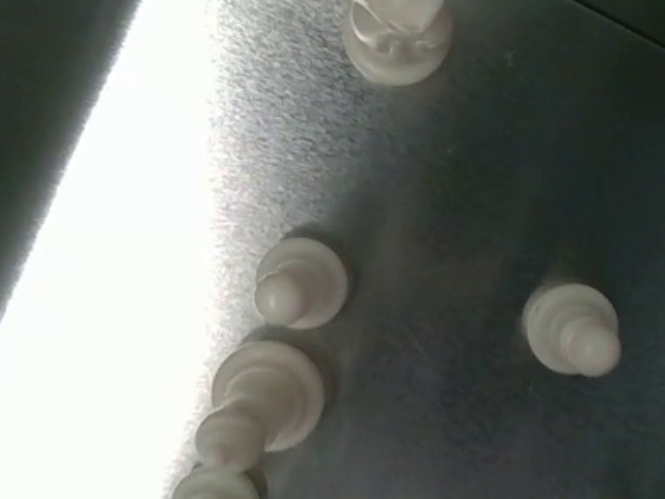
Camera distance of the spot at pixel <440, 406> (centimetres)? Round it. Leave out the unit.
13
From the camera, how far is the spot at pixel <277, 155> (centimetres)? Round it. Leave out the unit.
13
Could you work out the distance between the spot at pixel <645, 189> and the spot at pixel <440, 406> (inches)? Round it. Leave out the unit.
2
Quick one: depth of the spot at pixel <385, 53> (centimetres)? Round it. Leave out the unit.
12
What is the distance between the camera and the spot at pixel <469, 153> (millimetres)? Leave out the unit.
129
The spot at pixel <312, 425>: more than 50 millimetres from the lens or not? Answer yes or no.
yes
